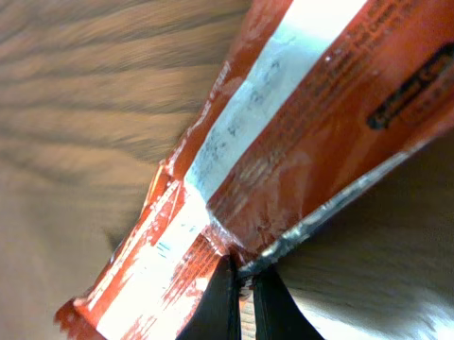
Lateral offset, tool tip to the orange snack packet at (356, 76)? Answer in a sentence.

My estimate is 1.0 in right.

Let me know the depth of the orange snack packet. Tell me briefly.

Roughly 2.6 in.

